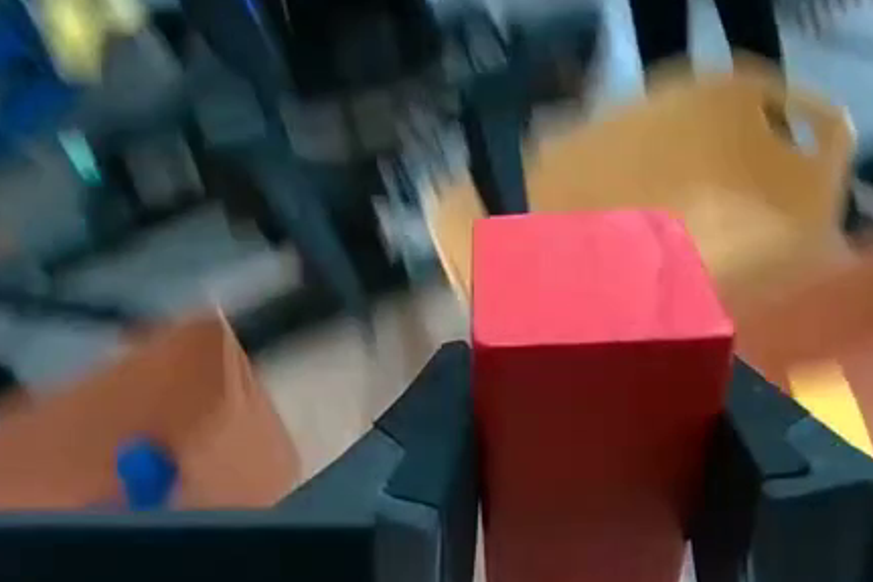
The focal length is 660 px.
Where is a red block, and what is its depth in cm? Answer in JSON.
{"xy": [602, 331], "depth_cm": 7.7}
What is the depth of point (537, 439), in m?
0.082
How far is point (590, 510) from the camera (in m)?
0.089
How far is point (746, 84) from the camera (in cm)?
50.8
